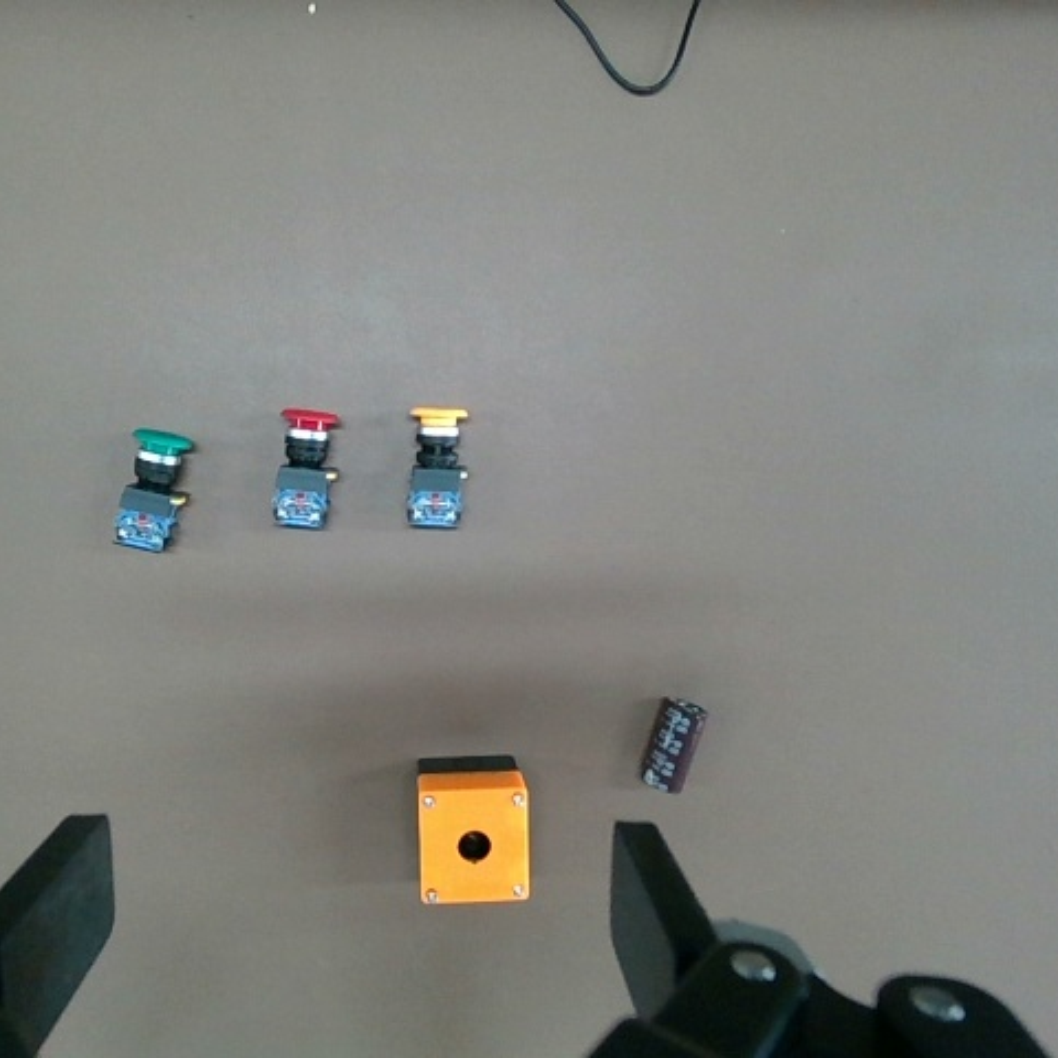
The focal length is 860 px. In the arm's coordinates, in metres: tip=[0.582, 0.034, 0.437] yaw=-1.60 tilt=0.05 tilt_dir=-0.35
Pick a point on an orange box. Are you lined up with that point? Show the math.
Orange box: pixel (472, 799)
Going straight down, the gripper lands at: (395, 575)
Offset right in the picture ≈ 0.049 m
Offset up in the picture ≈ -0.143 m
Picture right, in the arm's axes = (cos(yaw), sin(yaw)) = (cos(-1.60), sin(-1.60)) = (-0.029, -1.000)
Picture up, in the arm's axes = (-sin(yaw), cos(yaw)) = (1.000, -0.029)
Move = offset right × picture right + offset up × picture up = 0.049 × (-0.029, -1.000) + (-0.143) × (1.000, -0.029) = (-0.144, -0.045) m
New position = tip + move = (0.582, 0.034) + (-0.144, -0.045) = (0.438, -0.011) m
Length of the move = √((-0.144)² + (-0.045)²) = 0.151 m
Lined up (within 0.02 m)? 0.151 ≥ 0.02, so no
